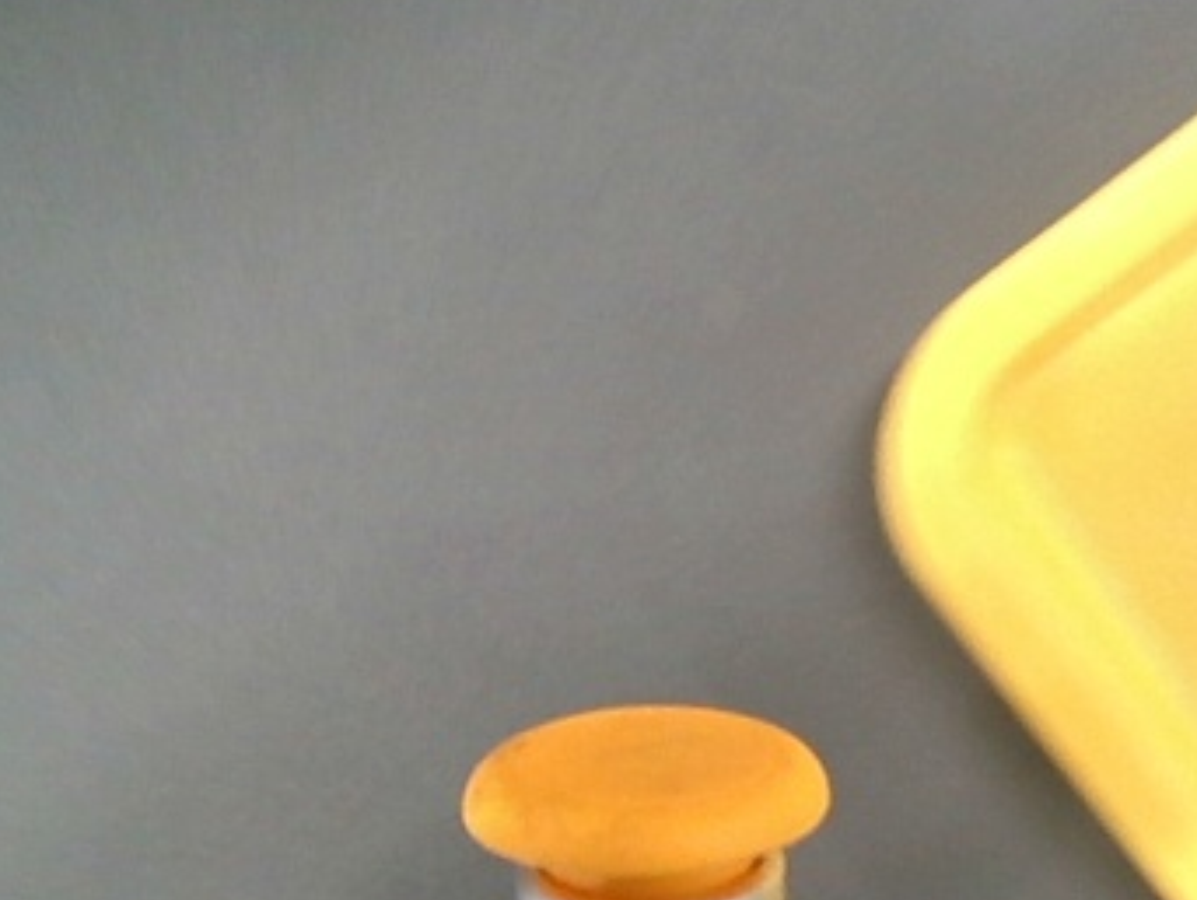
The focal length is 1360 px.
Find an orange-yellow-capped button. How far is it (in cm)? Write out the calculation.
Position in the image: (642, 807)
Endpoints: (463, 808), (827, 808)
Size in pixels = 827 - 463 = 364 px
True size: about 4.0 cm
Distance = focal length * true size / size in pixels = 1360 * 4.0 / 364 = 14.9 cm
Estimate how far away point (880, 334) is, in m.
0.256
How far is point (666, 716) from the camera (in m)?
0.170
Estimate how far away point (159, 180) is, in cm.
25.4
